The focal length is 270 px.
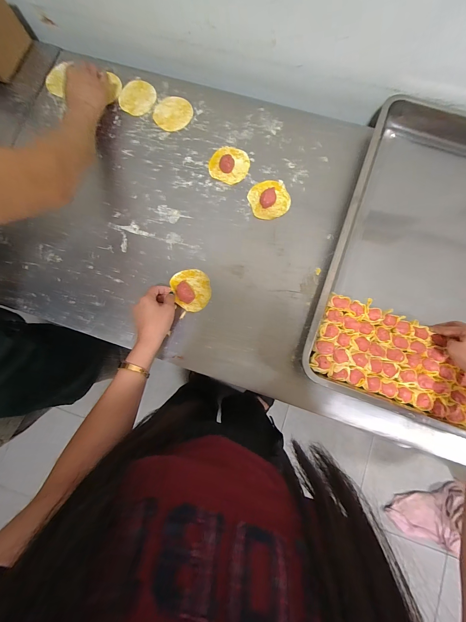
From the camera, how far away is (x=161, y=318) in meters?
0.45

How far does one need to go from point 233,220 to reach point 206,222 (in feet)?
0.18

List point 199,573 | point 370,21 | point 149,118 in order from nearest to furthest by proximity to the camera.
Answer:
point 199,573 → point 370,21 → point 149,118

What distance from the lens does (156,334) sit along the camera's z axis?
0.43m

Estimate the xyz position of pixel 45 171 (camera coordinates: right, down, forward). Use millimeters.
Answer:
(-264, -196, 383)

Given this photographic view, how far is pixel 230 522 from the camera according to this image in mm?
179

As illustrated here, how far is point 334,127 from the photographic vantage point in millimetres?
578

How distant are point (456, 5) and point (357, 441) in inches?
51.87

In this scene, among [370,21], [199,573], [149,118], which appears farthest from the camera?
[149,118]

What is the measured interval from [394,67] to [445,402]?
61.7 cm

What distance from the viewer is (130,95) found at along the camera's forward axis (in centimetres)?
60.2

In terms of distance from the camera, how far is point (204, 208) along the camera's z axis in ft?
1.84

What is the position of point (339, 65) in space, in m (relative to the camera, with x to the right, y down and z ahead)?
(0.209, -0.481, 0.531)

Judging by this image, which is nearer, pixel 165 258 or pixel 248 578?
pixel 248 578

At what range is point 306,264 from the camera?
535 mm

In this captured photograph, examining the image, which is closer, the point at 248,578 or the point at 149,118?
the point at 248,578

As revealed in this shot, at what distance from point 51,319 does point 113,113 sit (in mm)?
463

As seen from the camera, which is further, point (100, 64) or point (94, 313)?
point (100, 64)

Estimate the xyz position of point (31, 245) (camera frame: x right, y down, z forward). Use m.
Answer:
(-0.400, -0.130, 0.538)

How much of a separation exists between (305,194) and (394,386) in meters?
0.40

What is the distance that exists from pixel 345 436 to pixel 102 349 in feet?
3.48

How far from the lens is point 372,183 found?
569 mm

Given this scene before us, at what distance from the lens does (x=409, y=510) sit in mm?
1184
